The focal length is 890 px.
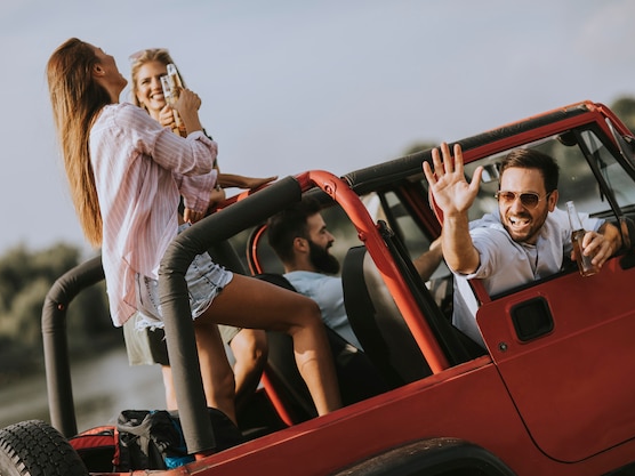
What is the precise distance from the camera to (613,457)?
303 centimetres

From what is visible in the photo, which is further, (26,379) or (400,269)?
(26,379)

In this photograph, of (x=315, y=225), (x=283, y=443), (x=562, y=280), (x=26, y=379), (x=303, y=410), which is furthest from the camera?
(x=26, y=379)

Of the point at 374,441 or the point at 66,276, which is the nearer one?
the point at 374,441

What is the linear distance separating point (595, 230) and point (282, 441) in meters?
1.45

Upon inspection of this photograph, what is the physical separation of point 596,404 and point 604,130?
1042 mm

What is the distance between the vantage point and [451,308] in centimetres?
376

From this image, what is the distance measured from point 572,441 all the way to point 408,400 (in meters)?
0.63

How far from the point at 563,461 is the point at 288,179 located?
4.24 feet

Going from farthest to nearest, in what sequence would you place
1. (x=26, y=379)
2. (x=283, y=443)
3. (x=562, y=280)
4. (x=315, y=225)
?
(x=26, y=379)
(x=315, y=225)
(x=562, y=280)
(x=283, y=443)

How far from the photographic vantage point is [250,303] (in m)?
3.00

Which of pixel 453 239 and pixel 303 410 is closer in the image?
pixel 453 239

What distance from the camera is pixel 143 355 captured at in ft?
12.9

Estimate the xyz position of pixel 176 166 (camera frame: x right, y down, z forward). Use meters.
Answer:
(-0.47, -0.24, 2.98)

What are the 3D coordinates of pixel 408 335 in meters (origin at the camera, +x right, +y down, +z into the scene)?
(0.31, 0.33, 3.02)

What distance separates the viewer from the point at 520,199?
10.2 ft

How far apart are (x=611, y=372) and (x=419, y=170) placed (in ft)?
3.10

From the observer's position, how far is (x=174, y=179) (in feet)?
10.2

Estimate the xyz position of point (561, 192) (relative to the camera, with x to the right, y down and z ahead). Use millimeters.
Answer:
(1036, -194, 3789)

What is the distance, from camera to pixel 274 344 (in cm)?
367

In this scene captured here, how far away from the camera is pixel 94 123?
3046 mm

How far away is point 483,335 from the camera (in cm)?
286

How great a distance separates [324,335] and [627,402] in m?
1.06
